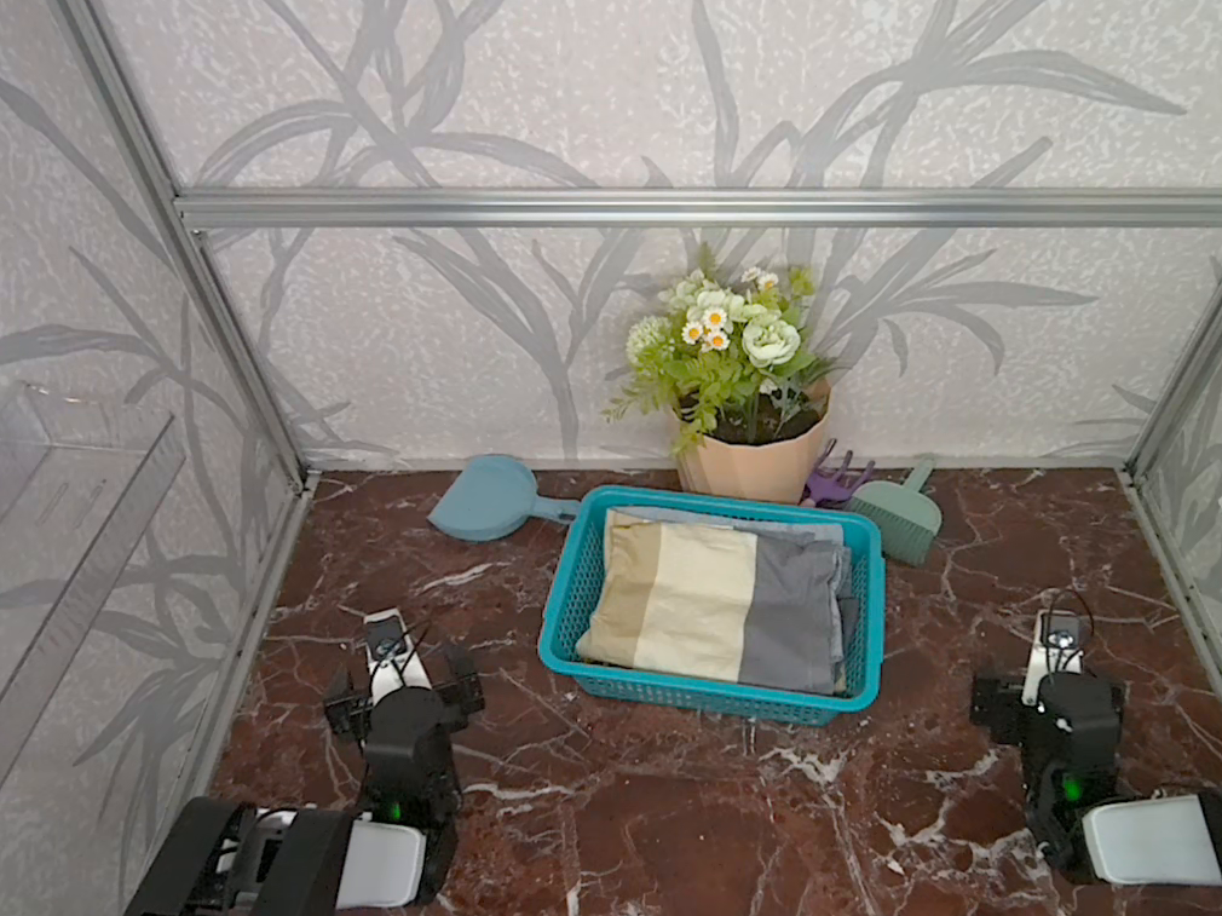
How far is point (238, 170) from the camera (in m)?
0.947
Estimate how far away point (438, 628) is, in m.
1.067
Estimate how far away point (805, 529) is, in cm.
104.2
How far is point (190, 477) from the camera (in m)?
1.040
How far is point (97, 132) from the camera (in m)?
0.866
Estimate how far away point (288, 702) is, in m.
0.997
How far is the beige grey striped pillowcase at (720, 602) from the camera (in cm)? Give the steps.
Endpoints: (594, 592), (846, 612)
Physical span ~ 27.8 cm
Apparent span = sqrt((846 - 594)**2 + (612 - 592)**2) = 253 px
Focal length ~ 890 px
Depth = focal length * physical span / apparent span = 890 * 27.8 / 253 = 97.8 cm
